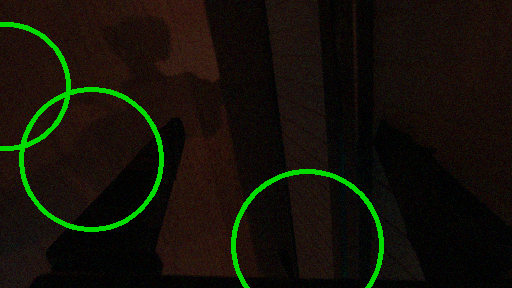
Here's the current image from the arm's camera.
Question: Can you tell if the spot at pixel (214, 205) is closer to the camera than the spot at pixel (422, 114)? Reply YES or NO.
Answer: NO

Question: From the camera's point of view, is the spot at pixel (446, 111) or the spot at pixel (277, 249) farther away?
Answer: the spot at pixel (277, 249)

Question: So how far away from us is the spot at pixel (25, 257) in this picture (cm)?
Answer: 37.7 centimeters

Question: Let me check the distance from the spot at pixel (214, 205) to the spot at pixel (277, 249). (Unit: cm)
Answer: 16.8 centimeters

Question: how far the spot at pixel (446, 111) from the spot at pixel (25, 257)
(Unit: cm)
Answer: 52.9 centimeters

